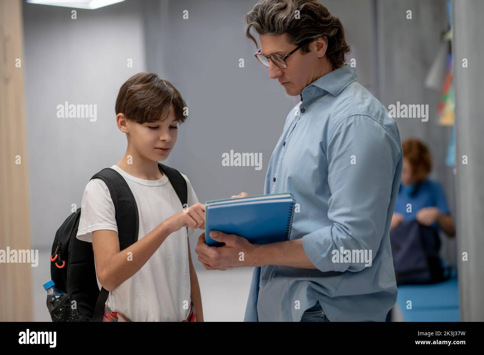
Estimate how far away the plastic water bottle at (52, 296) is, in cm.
176.3
